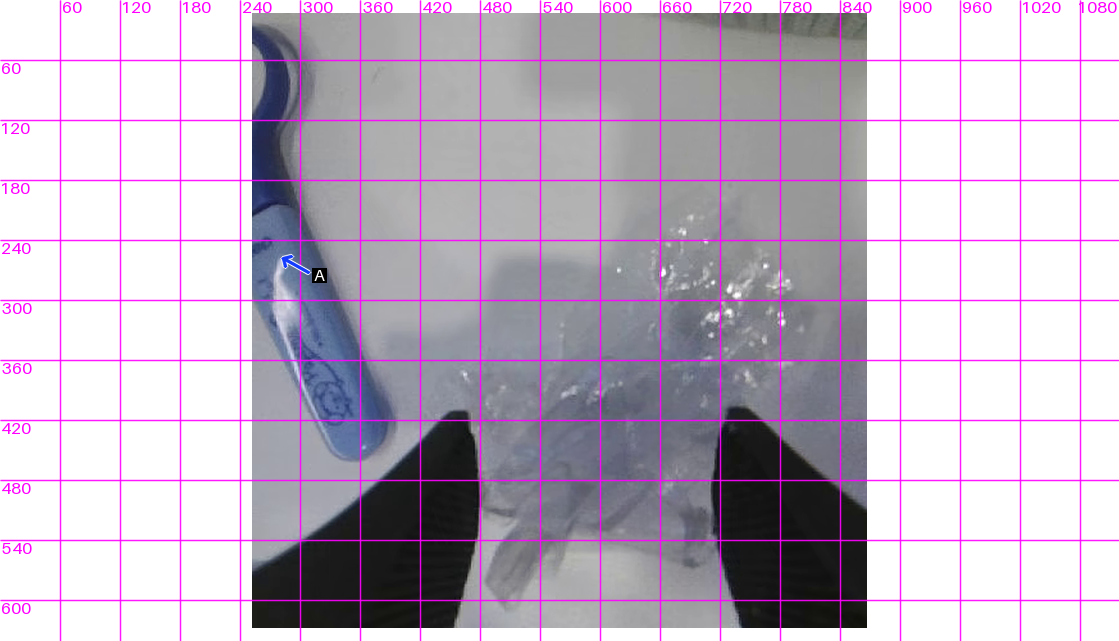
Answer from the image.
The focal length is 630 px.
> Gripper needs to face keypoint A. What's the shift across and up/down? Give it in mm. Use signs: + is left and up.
(78, 15)
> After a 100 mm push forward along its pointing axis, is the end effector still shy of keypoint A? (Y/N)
N
